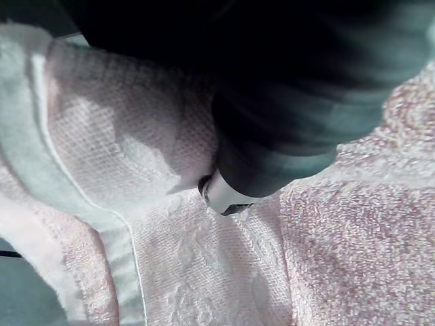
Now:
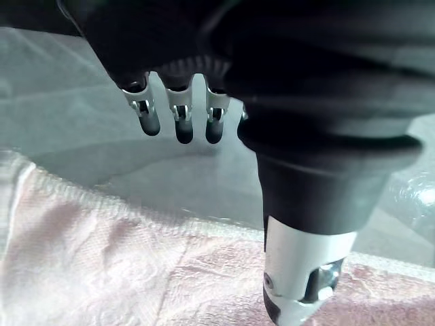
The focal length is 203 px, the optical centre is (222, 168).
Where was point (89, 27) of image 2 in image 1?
on the gripper
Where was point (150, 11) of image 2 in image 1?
moved
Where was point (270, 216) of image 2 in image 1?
on the gripper
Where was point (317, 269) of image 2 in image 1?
moved
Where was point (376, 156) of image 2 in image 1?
moved
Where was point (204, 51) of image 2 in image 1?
on the gripper
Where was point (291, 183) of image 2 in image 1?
on the gripper
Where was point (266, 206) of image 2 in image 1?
on the gripper
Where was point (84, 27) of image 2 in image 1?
on the gripper
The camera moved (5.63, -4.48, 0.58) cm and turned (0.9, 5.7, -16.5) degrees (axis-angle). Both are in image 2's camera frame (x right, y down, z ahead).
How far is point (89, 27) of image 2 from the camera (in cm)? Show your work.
Same point in image 1: it moves with the camera, so can't triangulate
Estimated depth ≈ 7.2 cm
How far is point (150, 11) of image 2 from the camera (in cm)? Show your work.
Same point in image 1: it moved, so can't triangulate
Estimated depth ≈ 6.3 cm
